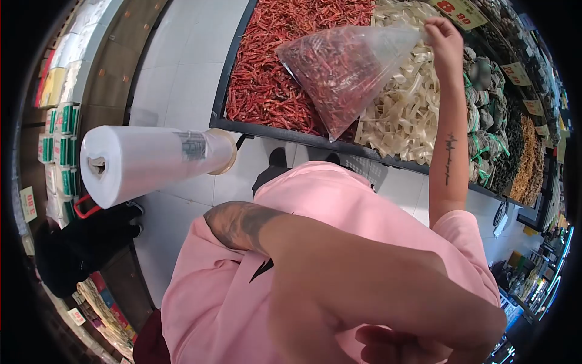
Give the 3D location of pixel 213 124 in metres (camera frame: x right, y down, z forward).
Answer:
(-0.238, -0.158, 0.481)

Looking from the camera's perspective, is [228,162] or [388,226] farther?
[228,162]

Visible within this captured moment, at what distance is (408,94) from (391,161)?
21.1cm

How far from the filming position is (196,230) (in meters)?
0.237

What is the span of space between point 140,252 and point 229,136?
7.722 ft

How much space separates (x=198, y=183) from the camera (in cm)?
141.7

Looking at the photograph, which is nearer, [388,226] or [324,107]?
[388,226]

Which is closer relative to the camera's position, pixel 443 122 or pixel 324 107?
pixel 443 122

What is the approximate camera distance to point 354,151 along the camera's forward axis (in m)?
0.510

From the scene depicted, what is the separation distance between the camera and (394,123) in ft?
1.480

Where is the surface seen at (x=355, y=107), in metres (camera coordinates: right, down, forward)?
(0.134, -0.162, 0.382)

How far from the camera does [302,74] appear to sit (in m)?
0.374

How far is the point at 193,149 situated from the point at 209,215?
0.094 meters

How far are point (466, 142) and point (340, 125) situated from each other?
29.4 cm

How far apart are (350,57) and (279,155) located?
113.0cm

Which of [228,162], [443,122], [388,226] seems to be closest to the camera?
[388,226]

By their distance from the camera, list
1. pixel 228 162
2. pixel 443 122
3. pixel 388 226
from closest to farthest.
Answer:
pixel 388 226
pixel 443 122
pixel 228 162

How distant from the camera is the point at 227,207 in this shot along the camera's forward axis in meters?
0.214

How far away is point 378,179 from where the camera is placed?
4.733 ft

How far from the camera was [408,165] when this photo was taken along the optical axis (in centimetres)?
52.6

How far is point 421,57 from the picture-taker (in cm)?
35.4

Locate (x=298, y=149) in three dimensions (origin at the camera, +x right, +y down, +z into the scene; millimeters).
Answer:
(18, -216, 1377)

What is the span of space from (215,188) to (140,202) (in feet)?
3.255
